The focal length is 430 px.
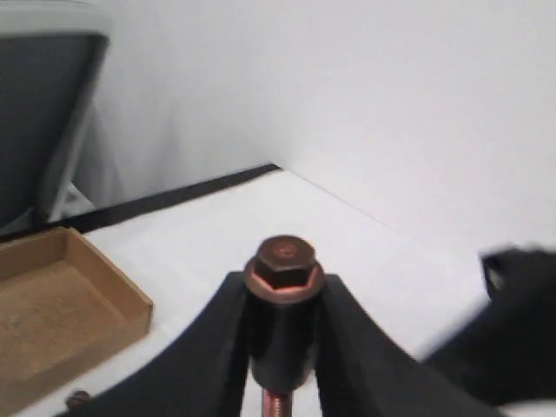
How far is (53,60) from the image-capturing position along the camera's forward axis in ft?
1.936

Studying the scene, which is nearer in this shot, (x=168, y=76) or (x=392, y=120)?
(x=392, y=120)

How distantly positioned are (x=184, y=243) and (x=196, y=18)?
534 mm

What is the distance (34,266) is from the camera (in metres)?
0.472

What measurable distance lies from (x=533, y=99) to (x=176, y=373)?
24.45 inches

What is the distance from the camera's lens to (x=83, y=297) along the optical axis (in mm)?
459

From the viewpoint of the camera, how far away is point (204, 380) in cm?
6.7

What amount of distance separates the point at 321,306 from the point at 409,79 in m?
0.623

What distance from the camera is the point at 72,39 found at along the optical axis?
1.964ft

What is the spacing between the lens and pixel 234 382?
0.086 m

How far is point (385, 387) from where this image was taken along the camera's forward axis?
0.067 meters

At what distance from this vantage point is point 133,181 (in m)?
1.271

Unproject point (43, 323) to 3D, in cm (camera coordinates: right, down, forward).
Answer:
(-22.8, 13.0, 42.0)

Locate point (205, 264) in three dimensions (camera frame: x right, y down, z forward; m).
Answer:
(-0.096, 0.097, 0.559)

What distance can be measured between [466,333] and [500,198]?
0.548 metres

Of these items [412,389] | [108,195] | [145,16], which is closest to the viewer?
[412,389]

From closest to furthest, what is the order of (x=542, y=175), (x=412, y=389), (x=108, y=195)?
(x=412, y=389), (x=542, y=175), (x=108, y=195)

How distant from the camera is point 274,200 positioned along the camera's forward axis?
763mm

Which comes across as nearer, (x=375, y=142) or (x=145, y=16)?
(x=375, y=142)

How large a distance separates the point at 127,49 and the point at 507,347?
1.112 meters

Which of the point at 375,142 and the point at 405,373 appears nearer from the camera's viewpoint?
the point at 405,373

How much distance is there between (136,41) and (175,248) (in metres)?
0.677

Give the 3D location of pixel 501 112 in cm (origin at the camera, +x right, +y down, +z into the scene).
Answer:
(30.5, -10.6, 59.3)
